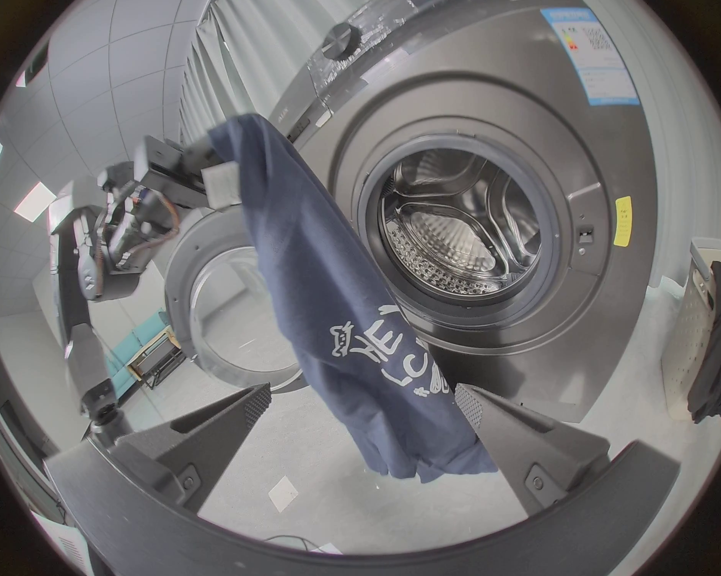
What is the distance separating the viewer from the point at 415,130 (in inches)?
8.32

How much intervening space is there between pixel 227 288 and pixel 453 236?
2.001ft

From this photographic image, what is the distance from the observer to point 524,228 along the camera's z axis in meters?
0.41

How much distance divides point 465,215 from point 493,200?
0.09m

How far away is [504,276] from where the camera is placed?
517mm

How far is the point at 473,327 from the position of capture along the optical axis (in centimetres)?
33.2

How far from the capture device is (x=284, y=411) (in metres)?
0.73

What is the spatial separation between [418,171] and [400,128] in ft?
1.10

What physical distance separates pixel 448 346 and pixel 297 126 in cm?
53.5

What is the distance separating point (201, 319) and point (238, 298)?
0.314ft

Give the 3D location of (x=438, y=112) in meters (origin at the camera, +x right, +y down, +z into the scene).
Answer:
(0.094, -0.210, 0.180)

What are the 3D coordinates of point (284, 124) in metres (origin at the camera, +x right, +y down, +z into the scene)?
(-0.147, -0.318, 0.302)

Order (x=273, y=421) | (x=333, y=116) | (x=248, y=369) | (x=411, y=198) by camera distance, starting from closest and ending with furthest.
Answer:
(x=333, y=116)
(x=248, y=369)
(x=411, y=198)
(x=273, y=421)

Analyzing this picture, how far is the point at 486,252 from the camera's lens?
20.49 inches

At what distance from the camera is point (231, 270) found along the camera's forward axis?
35.1cm

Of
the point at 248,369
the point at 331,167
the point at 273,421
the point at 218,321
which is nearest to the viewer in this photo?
the point at 331,167

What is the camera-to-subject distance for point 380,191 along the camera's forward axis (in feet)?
1.07

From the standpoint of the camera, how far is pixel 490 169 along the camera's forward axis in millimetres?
380

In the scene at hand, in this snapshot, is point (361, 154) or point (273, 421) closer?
point (361, 154)

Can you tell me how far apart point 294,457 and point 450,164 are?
39.71 inches

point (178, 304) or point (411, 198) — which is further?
point (411, 198)

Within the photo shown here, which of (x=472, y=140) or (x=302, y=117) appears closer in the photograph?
(x=472, y=140)

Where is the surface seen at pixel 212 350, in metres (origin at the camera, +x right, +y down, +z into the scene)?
(-0.342, 0.146, 0.383)
